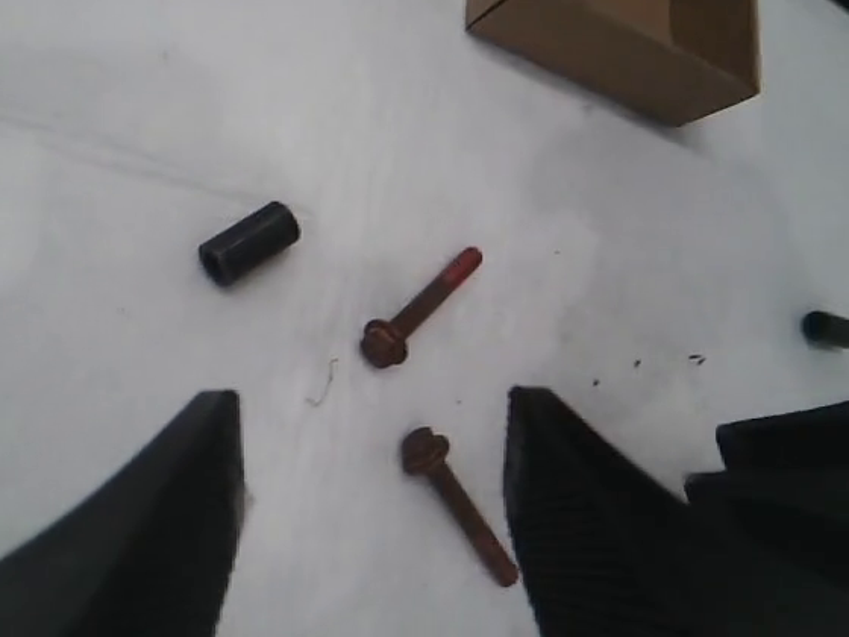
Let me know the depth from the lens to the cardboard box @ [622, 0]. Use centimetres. 42 centimetres.
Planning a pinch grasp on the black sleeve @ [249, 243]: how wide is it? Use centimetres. 2 centimetres.
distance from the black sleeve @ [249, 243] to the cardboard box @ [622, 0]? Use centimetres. 28 centimetres.
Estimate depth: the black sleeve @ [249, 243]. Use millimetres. 266 millimetres.
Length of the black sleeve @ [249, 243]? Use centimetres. 4 centimetres.
